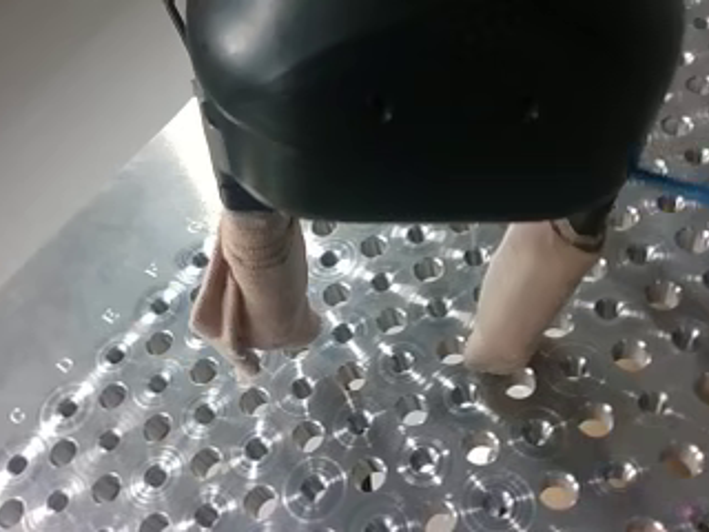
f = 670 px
- Is the spot at [499, 417] out past 24 centimetres from the camera?
- Nope.
- From the camera's point of view, how much farther is the spot at [309, 233] than the spot at [468, 309]?
- 3.1 centimetres.
- Give me the range from the camera to the spot at [122, 269].
- 22.9 centimetres.
- For this image, determine the depth of the spot at [561, 417].
- 16.4 centimetres.
- What is the distance between the camera and the spot at [670, 318]?
- 17.2 centimetres.
- Tell me how far into the scene the spot at [707, 98] sits, measured from the camera.
- 21.3 centimetres.
